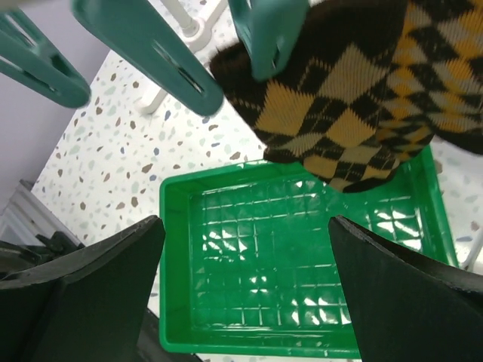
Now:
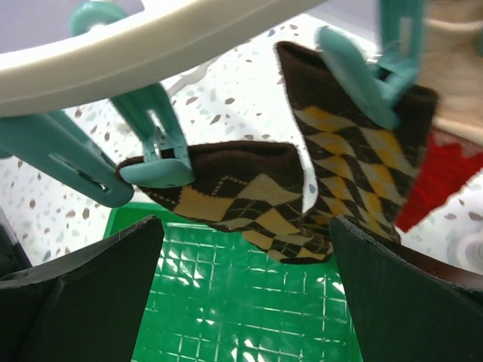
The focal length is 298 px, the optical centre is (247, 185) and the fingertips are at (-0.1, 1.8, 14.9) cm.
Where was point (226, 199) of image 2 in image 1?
[308, 97]
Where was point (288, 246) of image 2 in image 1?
[352, 168]
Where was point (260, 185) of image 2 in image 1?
[342, 71]
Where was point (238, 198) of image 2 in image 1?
[317, 96]
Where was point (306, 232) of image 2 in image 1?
[377, 138]
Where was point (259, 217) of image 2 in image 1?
[330, 128]
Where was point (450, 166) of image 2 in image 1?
out of view
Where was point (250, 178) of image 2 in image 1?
[336, 56]
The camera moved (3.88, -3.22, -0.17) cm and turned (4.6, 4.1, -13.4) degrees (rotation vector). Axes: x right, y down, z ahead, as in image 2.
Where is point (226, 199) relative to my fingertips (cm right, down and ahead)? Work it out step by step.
Match in image 1: (308, 97)
Lens distortion: small
Without the rotation = (308, 97) rotated by (-4.6, -4.1, 13.4) degrees = (301, 137)
Parallax in x = 301 − 226 = 75 px
Pixels from centre = 301 − 247 = 54 px
Depth = (focal length × move right − pixels from centre × move ahead) / parallax = (298 × 3.88 − 54 × (-0.17)) / 75 = (1156.24 − (-9.18)) / 75 = 1165.42 / 75 = 15.5 cm
Right of the camera = (x − centre x) × depth / focal length = (226 − 247) × 15.5 / 298 = -1.1 cm
Down from the camera = (y − centre y) × depth / focal length = (199 − 185) × 15.5 / 298 = 0.7 cm
From the fingertips = (right, down, depth) − fingertips = (-1.1, 0.7, 15.5) − (-0.1, 1.8, 14.9) = (-1.0, -1.1, 0.6) cm
Between the fingers? maybe
